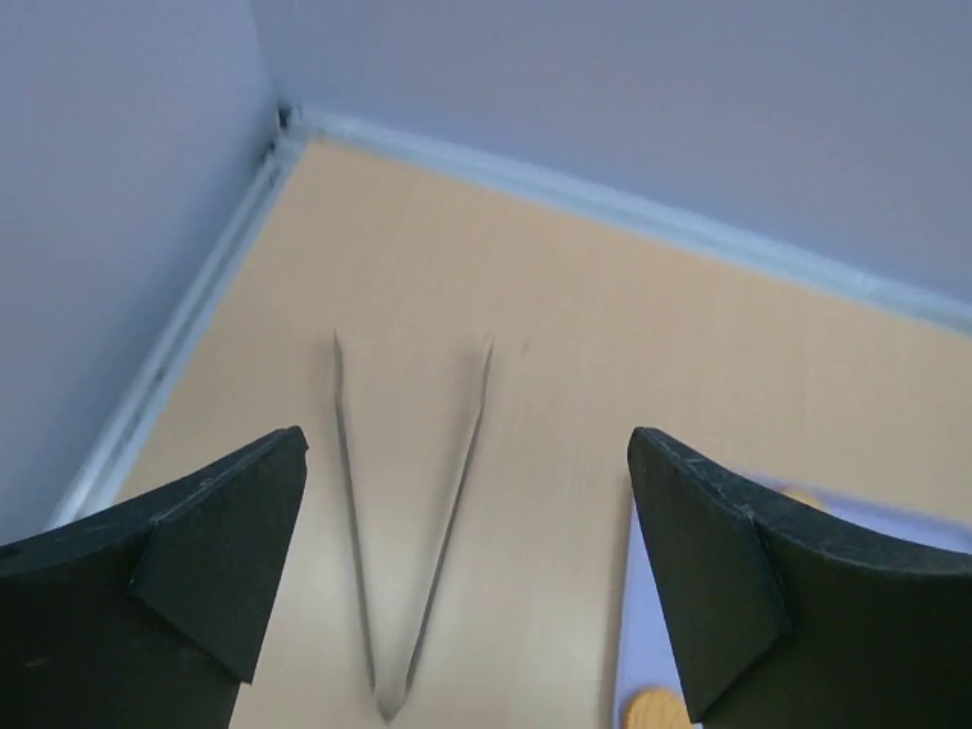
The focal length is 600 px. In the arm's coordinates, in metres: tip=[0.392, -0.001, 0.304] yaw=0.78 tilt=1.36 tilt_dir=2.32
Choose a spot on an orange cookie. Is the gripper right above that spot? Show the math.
Orange cookie: pixel (656, 706)
Going straight down, the gripper lands at: (423, 586)
Offset right in the picture ≈ 0.156 m
Offset up in the picture ≈ -0.076 m
Picture right, in the arm's axes = (cos(yaw), sin(yaw)) = (cos(0.78), sin(0.78)) = (0.711, 0.703)
Picture up, in the arm's axes = (-sin(yaw), cos(yaw)) = (-0.703, 0.711)
Move = offset right × picture right + offset up × picture up = 0.156 × (0.711, 0.703) + (-0.076) × (-0.703, 0.711) = (0.164, 0.056) m
Target = tip + move = (0.392, -0.001) + (0.164, 0.056) = (0.556, 0.055) m
Length of the move = √(0.164² + 0.056²) = 0.173 m
Lined up (within 0.02 m)? 0.173 ≥ 0.02, so no
